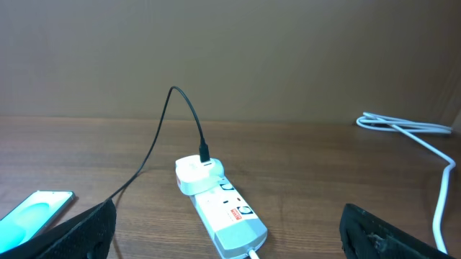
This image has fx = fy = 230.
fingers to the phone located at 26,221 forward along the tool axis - 16 centimeters
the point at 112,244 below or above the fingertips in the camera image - below
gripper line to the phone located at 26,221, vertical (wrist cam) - down by 18 centimeters
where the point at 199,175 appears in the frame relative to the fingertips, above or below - above
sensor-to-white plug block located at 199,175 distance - 34 centimeters
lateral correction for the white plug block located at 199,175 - left
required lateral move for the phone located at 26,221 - left
